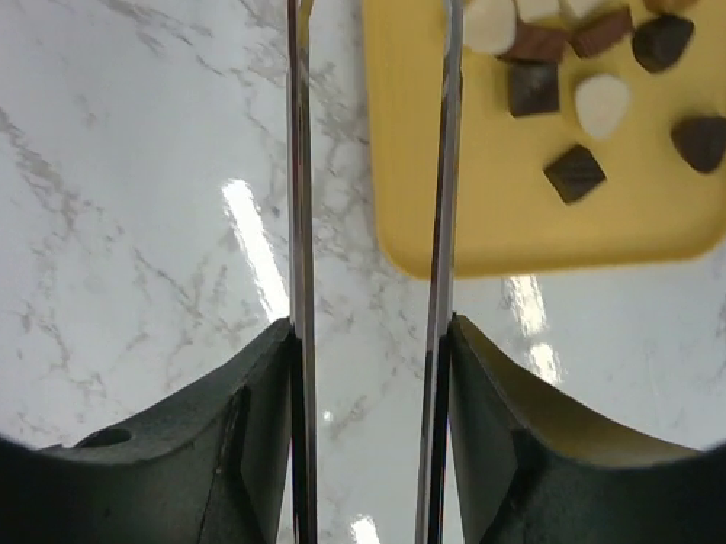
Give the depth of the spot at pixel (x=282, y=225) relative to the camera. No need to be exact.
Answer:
Around 34cm.
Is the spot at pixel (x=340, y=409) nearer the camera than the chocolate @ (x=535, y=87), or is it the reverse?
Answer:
The chocolate @ (x=535, y=87).
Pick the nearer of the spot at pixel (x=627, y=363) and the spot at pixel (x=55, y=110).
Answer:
The spot at pixel (x=55, y=110).
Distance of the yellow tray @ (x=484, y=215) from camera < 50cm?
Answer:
Yep.
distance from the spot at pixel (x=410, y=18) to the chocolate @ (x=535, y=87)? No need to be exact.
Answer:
Around 8cm.
